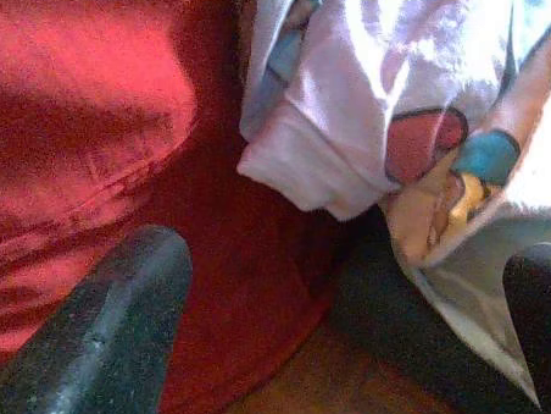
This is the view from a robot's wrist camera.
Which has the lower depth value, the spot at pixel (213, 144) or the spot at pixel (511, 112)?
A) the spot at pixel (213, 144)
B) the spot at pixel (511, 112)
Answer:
B
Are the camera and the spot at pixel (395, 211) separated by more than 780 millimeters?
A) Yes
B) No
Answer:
B
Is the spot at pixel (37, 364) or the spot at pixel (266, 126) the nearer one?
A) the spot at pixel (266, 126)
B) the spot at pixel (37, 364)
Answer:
B
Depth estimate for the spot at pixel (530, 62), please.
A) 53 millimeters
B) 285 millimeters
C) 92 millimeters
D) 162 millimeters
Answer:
B
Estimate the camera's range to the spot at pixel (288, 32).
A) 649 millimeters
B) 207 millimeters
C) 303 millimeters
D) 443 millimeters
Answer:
C
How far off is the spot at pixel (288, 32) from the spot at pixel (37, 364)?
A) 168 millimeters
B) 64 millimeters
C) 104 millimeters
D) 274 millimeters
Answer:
D
